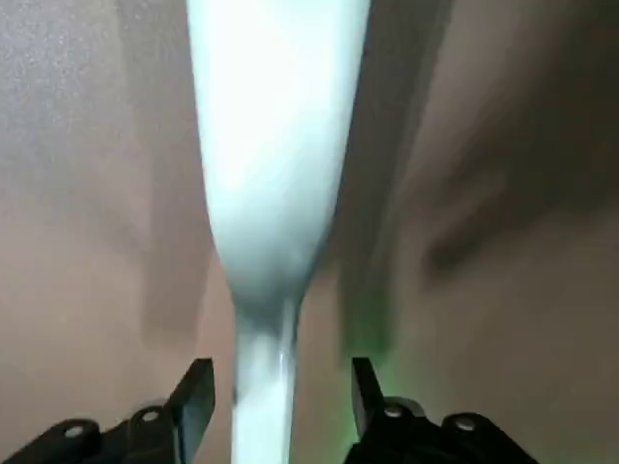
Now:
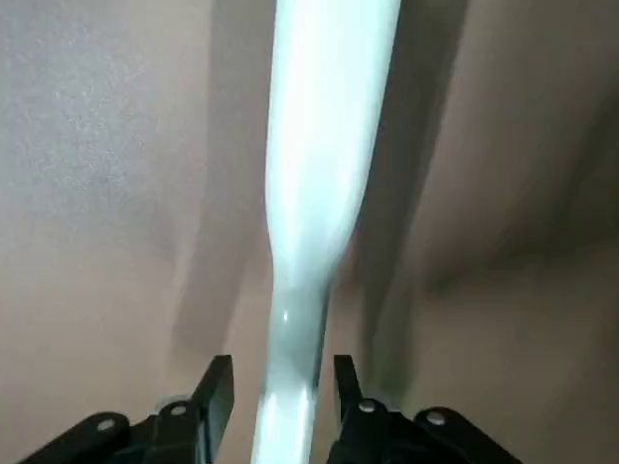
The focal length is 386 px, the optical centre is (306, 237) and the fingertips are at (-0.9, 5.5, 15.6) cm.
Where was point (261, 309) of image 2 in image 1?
[230, 297]
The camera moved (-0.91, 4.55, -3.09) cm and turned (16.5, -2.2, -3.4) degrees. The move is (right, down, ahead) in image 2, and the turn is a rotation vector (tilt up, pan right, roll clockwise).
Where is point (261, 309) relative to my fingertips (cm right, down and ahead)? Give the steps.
Same point in image 1: (230, 297)
Lens distortion: small
Without the rotation = (230, 297) rotated by (-16.5, 2.2, 3.4) degrees = (232, 414)
Shift in y = 414 - 309 = 105 px
Pixels from centre = 414 - 237 = 177 px
Depth = (focal length × move down - pixels from centre × move ahead) / shift = (386 × 4.55 - 177 × (-3.09)) / 105 = (1756.3 - (-546.93)) / 105 = 2303.23 / 105 = 21.9 cm
Right of the camera = (x - centre x) × depth / focal length = (261 - 306) × 21.9 / 386 = -2.6 cm
Down from the camera = (y - centre y) × depth / focal length = (309 - 237) × 21.9 / 386 = 4.1 cm
From the fingertips = (right, down, depth) - fingertips = (-2.6, 4.1, 21.9) - (-0.9, 5.5, 15.6) = (-1.7, -1.4, 6.3) cm
Would the fingertips close on that exact spot? no
